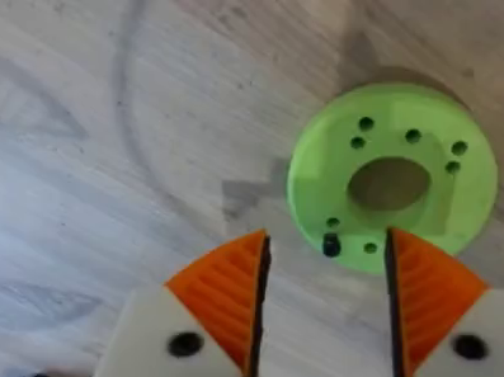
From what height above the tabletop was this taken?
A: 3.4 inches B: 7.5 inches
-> B
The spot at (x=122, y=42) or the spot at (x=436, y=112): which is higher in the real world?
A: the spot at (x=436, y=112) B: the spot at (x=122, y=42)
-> A
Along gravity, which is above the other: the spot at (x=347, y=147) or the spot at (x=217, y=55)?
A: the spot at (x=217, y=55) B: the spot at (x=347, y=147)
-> B
